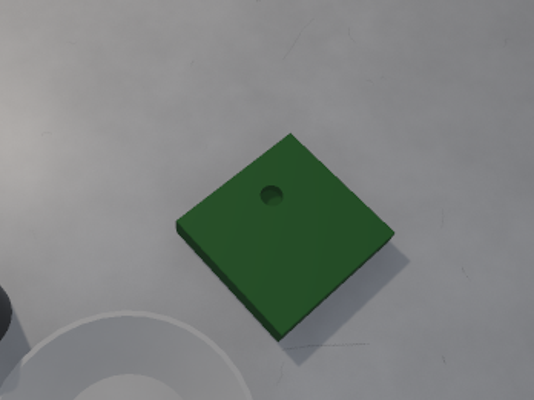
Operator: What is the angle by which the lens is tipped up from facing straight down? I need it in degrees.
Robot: 27
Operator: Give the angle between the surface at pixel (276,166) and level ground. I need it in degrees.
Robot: 0
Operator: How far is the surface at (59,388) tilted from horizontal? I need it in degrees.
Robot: 32
